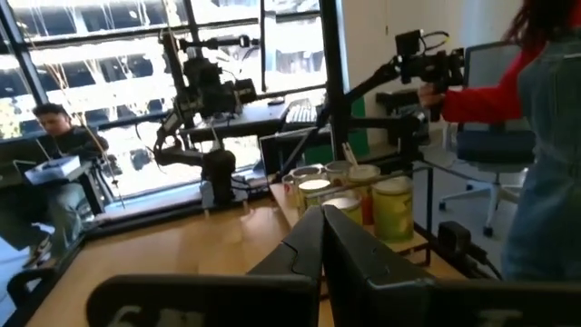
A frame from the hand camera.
measured depth of the can near [392, 190] = 46.4 cm
the can near [392, 190] size along longest axis = 10.4 cm
